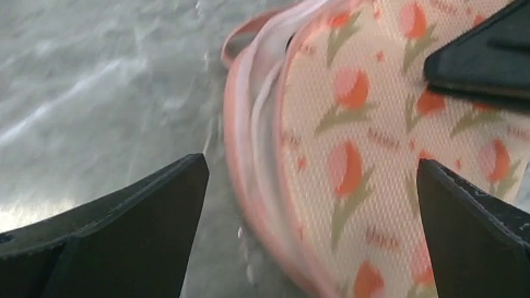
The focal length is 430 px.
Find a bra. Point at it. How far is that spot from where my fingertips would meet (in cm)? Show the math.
Where the fingertips would meet: pixel (310, 166), depth ≈ 14.9 cm
Bra: pixel (332, 112), depth ≈ 21.8 cm
Ahead = object depth − fingertip depth = 21.8 − 14.9 = 6.9 cm
Right of the fingertips ≈ 0.9 cm
Down from the fingertips ≈ -1.9 cm
Straight-line distance = √(ahead² + right² + down²) = √(6.9² + 0.9² + (-1.9)²) = 7.2 cm
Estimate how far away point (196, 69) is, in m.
0.248
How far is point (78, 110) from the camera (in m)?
0.214
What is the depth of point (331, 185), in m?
0.203
